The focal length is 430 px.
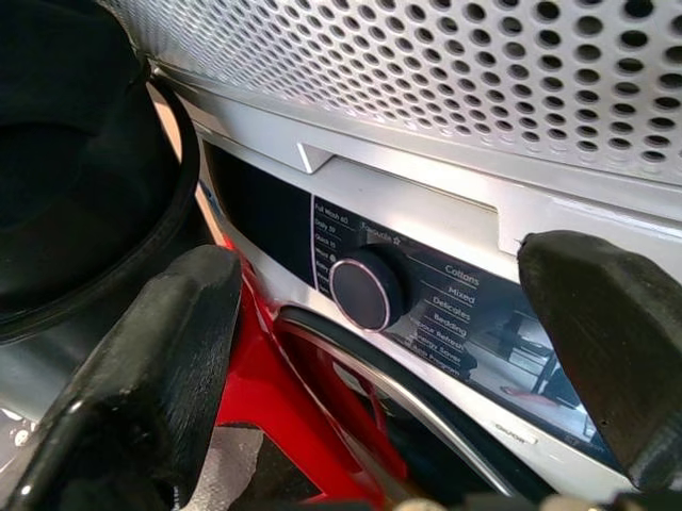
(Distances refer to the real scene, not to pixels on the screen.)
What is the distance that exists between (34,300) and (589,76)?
286 mm

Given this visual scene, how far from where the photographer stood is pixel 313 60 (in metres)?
0.15

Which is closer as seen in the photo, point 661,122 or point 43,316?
point 661,122

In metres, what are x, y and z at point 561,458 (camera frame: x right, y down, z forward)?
(0.115, 0.110, 0.220)

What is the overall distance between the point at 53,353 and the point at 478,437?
10.81 inches

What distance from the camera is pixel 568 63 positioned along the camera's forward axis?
0.10m

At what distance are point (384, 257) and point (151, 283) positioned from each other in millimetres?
177

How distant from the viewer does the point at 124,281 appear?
0.897ft

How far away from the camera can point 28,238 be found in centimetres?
22.7

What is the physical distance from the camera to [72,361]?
0.916 feet

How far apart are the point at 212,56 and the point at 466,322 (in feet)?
0.59

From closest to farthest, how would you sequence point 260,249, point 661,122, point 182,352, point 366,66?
point 182,352
point 661,122
point 366,66
point 260,249

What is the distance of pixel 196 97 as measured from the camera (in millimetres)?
282

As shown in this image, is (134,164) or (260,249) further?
(260,249)

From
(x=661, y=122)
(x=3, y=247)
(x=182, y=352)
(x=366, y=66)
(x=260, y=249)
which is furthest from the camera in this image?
(x=260, y=249)

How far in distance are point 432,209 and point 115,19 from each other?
0.19 m

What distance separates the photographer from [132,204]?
0.27 m

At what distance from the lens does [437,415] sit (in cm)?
28.3

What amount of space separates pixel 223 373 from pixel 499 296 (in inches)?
5.67

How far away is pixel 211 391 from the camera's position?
0.251 feet

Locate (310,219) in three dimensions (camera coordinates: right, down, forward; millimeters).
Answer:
(-19, -18, 282)

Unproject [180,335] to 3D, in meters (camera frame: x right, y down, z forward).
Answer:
(-0.024, 0.013, 0.064)

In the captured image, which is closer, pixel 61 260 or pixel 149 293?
pixel 149 293
